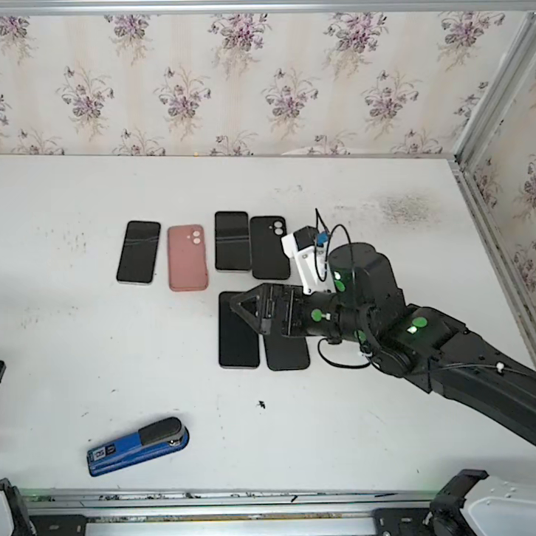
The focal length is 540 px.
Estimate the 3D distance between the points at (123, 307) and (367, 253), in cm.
50.5
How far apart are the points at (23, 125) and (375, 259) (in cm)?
88.3
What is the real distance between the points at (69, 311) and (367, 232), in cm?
61.7
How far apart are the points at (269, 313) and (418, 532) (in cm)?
38.2
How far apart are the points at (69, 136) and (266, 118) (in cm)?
45.2
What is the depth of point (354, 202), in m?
1.162
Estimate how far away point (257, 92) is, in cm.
118.4
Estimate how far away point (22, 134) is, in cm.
123.5
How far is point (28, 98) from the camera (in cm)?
117.8
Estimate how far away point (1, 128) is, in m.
1.219
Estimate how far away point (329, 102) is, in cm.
120.3
